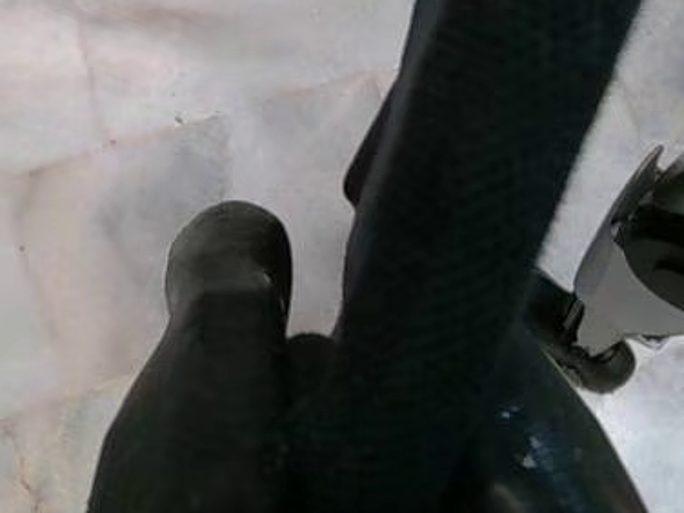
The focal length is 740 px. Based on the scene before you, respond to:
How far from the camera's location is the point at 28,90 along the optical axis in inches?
31.45

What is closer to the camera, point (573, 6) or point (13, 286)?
point (573, 6)

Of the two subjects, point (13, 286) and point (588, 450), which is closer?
point (588, 450)

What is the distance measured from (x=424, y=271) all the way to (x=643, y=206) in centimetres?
39.6

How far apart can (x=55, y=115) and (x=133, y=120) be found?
0.291 ft

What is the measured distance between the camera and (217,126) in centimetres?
80.8

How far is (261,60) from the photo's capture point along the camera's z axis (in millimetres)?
830

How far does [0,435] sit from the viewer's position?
71.8 cm

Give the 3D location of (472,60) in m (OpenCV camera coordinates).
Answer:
(0.011, -0.016, 0.062)

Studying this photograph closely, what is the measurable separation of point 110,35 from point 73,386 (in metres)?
0.396

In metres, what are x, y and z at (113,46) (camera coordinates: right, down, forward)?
(-0.261, -0.241, 0.818)

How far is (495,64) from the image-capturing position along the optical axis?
0.202 ft

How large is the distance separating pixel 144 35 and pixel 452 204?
831 millimetres

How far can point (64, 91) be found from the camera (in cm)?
80.2

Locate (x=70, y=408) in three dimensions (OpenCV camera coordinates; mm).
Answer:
(-272, 153, 729)

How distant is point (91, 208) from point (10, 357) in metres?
0.175

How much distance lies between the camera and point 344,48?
0.843 m

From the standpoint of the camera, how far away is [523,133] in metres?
0.064

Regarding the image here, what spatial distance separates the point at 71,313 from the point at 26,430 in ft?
0.400

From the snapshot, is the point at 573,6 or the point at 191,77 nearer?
the point at 573,6

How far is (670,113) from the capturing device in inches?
33.58
